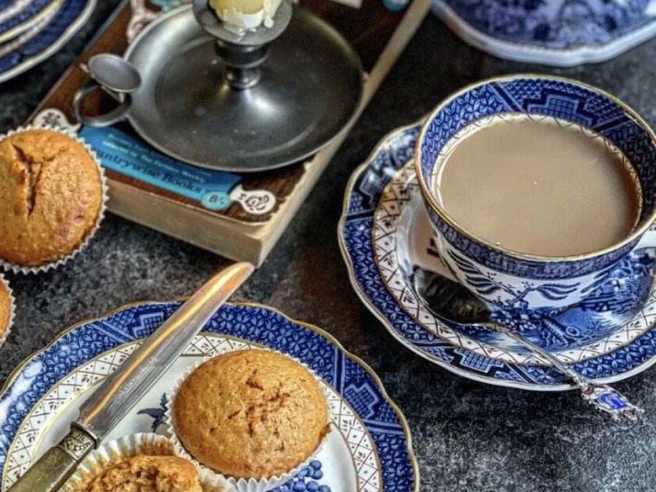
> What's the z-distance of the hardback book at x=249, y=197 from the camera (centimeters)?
I'd say 78.2 centimeters.
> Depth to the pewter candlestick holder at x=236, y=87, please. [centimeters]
81.4 centimeters or so.
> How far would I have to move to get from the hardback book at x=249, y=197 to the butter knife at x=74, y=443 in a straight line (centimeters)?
Roughly 16.7 centimeters in a straight line.
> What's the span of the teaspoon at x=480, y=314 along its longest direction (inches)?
My estimate is 4.7 inches.
